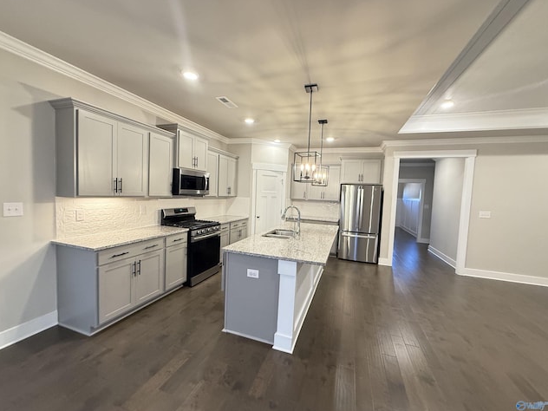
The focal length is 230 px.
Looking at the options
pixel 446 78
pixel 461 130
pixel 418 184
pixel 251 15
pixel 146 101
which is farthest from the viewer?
pixel 418 184

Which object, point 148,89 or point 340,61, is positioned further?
point 148,89

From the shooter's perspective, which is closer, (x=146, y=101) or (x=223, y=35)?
(x=223, y=35)

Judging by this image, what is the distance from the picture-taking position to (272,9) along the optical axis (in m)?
1.55

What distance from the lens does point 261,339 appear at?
2.38 metres

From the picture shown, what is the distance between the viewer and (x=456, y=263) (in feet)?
15.7

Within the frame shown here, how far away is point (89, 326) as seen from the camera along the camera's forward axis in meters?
2.33

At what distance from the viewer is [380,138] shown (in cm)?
481

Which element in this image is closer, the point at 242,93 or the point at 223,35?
the point at 223,35

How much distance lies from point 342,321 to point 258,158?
147 inches

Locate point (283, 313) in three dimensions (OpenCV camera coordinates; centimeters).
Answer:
(10, 105, 226)

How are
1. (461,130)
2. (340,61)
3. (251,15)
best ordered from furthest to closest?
(461,130), (340,61), (251,15)

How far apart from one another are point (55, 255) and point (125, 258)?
70 cm

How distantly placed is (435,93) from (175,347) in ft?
13.9

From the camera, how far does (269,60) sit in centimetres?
214

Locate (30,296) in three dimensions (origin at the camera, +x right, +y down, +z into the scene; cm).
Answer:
(-239, 90, 229)

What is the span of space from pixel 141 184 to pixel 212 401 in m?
2.52

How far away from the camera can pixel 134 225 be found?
326 cm

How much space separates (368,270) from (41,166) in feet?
17.0

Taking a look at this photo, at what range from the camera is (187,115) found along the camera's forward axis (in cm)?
383

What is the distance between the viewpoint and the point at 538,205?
4.20 m

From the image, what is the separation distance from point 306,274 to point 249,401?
58.0 inches

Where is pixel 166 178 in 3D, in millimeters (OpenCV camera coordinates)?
(-1588, -400, 3422)
